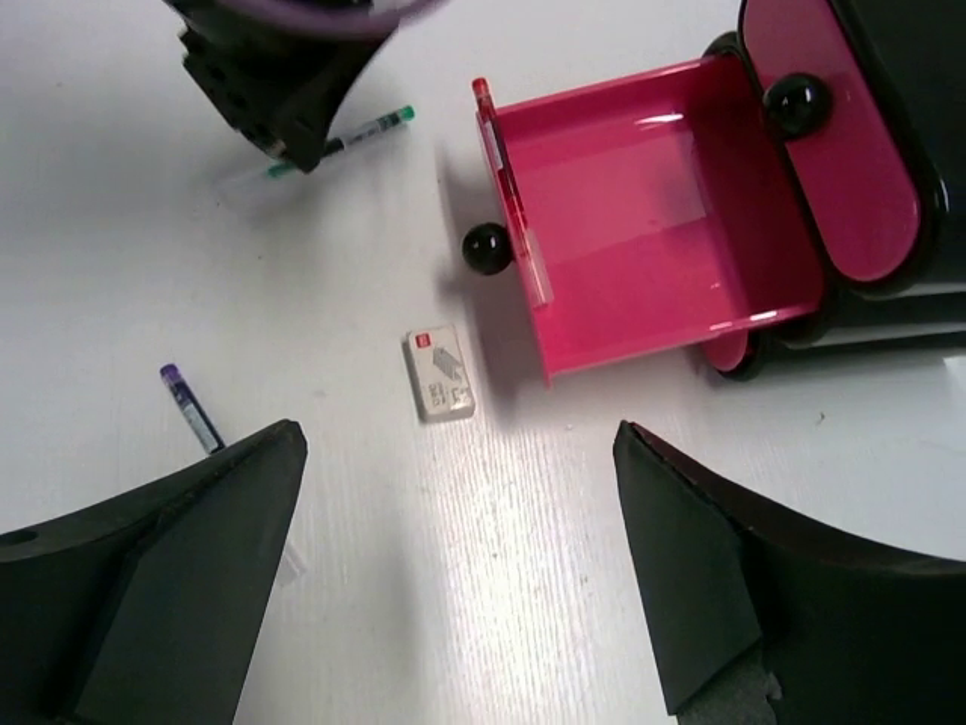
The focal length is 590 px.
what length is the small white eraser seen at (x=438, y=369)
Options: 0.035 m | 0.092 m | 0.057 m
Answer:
0.057 m
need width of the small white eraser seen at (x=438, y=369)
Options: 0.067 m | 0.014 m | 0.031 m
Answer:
0.031 m
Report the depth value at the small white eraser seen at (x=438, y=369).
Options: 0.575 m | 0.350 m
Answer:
0.350 m
